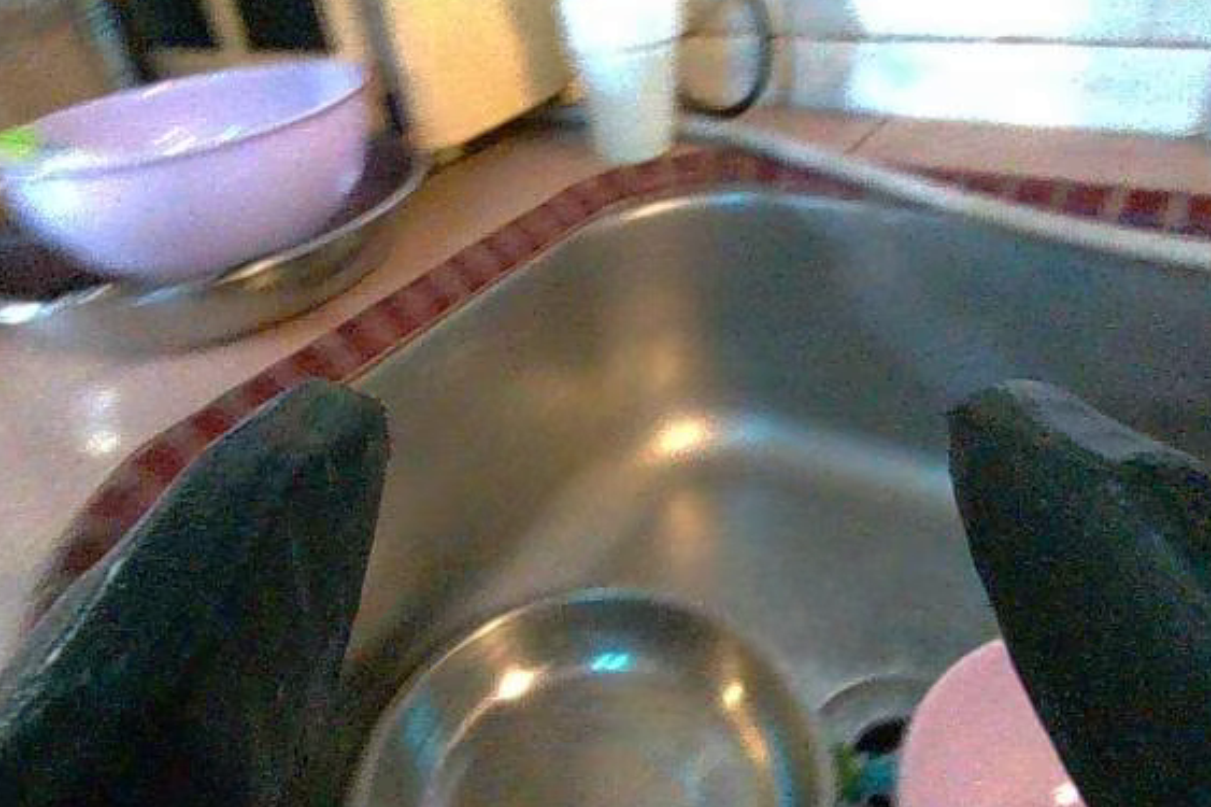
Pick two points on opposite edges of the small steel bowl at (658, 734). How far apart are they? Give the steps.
Real span ≈ 15.8 cm
Edge pixels: (375, 734), (814, 734)
Apparent span = 814 - 375 = 439 px
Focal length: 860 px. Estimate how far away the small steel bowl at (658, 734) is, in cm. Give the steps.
Distance = focal length · real span / apparent span = 860 · 15.8 / 439 = 31.0 cm
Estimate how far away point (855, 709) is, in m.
0.310
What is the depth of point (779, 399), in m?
0.410
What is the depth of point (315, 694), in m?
0.077
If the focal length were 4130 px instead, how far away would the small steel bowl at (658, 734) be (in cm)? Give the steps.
Distance = focal length · real span / apparent span = 4130 · 15.8 / 439 = 148.6 cm
